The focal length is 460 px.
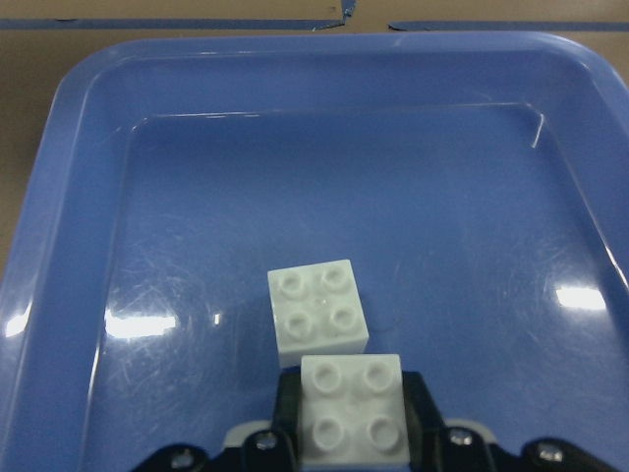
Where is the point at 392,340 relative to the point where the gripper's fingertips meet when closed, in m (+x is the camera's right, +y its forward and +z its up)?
(0.018, 0.018, 0.017)

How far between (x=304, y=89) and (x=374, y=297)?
4.50 inches

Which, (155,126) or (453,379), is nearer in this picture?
(453,379)

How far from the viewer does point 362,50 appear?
224mm

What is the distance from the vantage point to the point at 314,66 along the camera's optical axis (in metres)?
0.23

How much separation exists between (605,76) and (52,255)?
255 millimetres

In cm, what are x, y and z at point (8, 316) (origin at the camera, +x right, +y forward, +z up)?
(-9.9, 14.7, -2.6)

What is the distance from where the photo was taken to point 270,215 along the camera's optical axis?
0.21 metres

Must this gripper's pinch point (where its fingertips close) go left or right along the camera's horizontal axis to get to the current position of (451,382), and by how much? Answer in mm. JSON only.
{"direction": "right", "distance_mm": 39}

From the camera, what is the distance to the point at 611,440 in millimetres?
162

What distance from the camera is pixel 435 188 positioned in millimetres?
219

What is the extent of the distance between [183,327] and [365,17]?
22.4cm

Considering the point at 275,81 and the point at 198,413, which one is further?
the point at 275,81

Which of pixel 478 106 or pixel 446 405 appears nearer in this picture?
pixel 446 405

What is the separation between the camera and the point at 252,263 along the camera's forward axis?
7.64 inches

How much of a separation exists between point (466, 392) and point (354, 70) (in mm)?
158

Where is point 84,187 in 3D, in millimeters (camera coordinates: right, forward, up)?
(-96, 188, 20)

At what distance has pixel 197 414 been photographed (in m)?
0.16

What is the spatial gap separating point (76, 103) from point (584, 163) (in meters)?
0.23

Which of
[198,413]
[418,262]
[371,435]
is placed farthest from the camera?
[418,262]

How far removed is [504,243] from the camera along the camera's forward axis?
0.20 m

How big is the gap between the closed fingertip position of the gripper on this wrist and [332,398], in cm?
2.4

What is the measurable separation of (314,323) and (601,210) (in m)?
0.15

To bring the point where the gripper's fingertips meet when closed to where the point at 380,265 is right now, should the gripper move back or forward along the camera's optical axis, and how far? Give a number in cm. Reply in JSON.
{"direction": "forward", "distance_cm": 3.6}

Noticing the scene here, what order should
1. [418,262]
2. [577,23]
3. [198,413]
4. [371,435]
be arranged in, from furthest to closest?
[577,23] > [418,262] > [198,413] > [371,435]

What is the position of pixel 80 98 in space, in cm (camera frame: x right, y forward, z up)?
(-10.4, 20.0, 6.0)

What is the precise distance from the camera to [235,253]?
0.643ft
